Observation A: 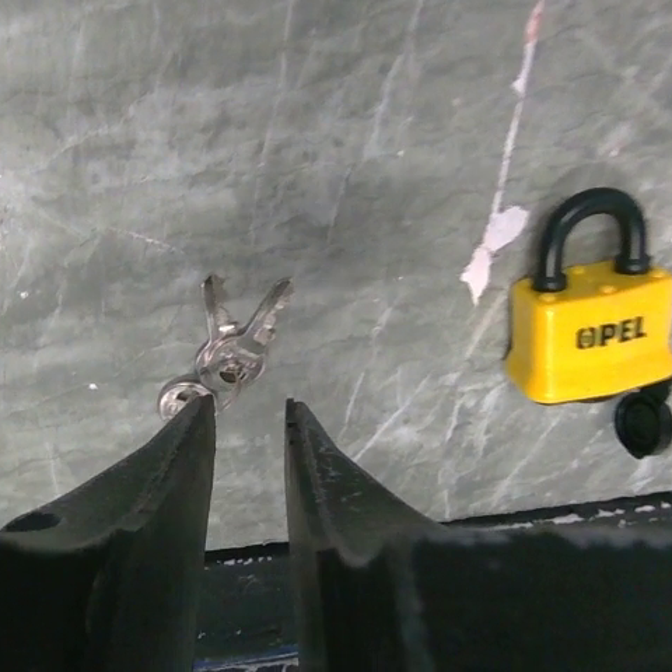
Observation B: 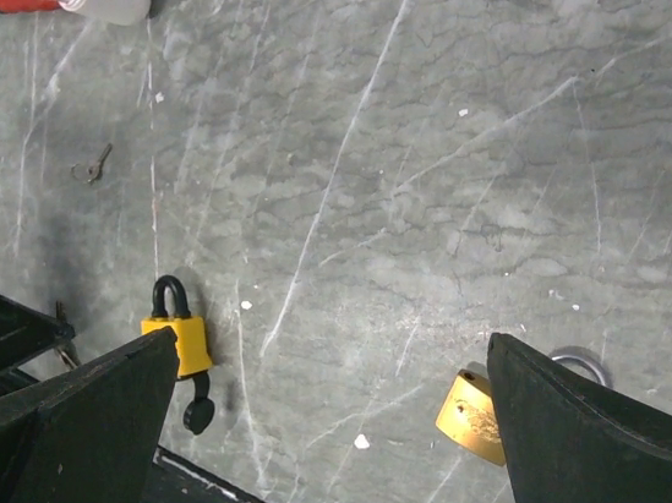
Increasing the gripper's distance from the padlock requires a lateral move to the right.
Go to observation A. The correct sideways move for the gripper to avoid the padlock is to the left.
